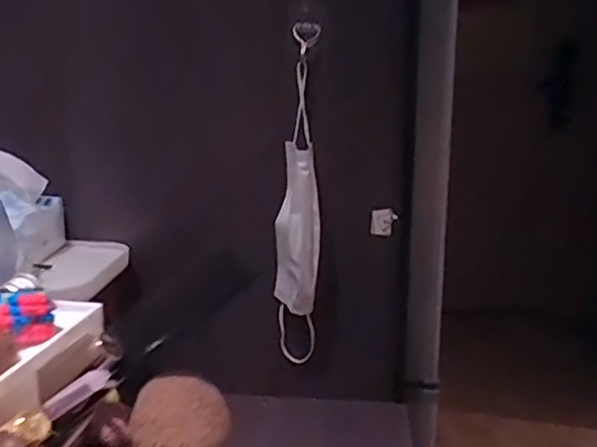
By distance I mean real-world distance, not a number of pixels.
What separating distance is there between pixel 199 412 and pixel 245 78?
0.36 m

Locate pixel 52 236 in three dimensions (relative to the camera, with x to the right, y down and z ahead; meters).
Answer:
(-0.244, 0.013, 0.627)

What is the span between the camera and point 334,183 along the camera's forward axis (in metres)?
0.65

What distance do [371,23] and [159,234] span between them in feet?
1.11

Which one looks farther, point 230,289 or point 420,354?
point 420,354

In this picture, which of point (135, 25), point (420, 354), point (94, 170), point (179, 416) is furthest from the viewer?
point (420, 354)

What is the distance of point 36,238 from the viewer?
0.59 metres

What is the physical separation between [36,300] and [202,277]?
38.1cm

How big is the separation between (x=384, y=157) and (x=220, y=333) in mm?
262

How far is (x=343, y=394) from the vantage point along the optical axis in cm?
69.5

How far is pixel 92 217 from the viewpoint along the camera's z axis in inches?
26.17

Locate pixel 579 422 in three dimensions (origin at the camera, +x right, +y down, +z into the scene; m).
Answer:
(0.839, 0.593, 1.884)

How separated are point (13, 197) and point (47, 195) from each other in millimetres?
45

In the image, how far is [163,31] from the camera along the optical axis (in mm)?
572

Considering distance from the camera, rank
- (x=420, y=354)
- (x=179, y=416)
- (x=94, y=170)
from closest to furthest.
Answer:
1. (x=179, y=416)
2. (x=94, y=170)
3. (x=420, y=354)

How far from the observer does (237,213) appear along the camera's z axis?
0.64 meters

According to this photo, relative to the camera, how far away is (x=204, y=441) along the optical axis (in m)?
0.31

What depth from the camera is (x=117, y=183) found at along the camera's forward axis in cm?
64.3

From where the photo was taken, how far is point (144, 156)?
62.4 centimetres

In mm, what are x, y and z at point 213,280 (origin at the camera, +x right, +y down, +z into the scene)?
(-89, 60, 665)

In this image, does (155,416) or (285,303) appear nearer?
(155,416)

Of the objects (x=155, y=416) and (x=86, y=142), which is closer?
(x=155, y=416)

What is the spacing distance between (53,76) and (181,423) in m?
0.44
